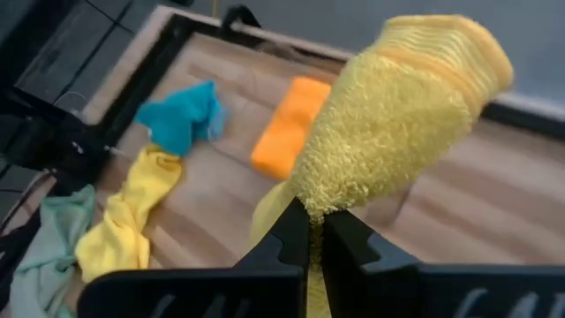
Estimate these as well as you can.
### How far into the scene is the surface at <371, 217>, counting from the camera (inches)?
14.5 inches

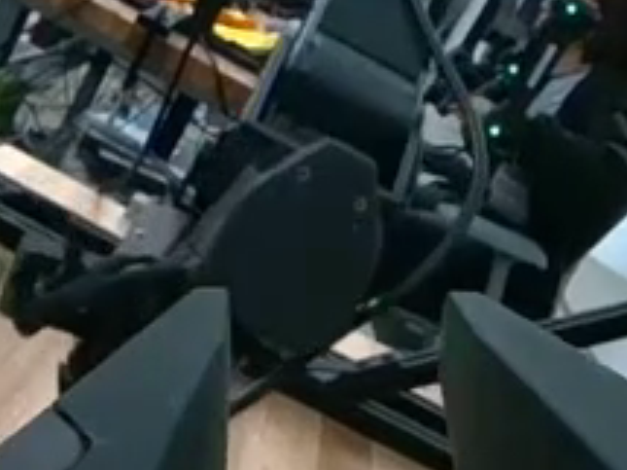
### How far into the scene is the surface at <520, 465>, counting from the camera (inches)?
3.3 inches

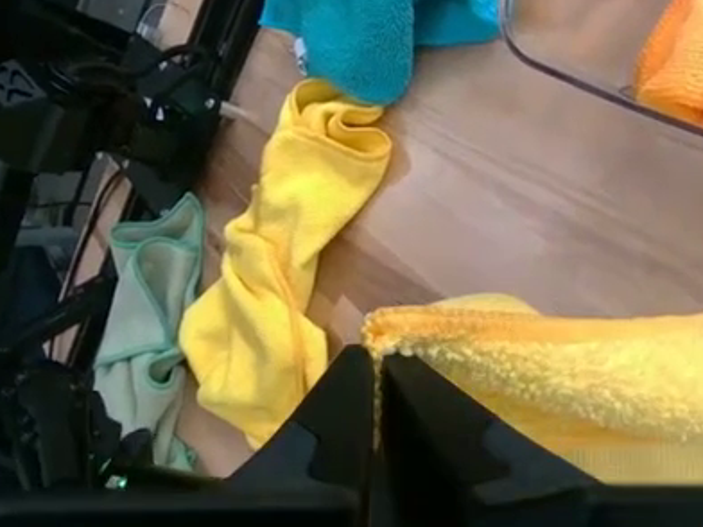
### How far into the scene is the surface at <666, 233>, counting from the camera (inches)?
10.3 inches

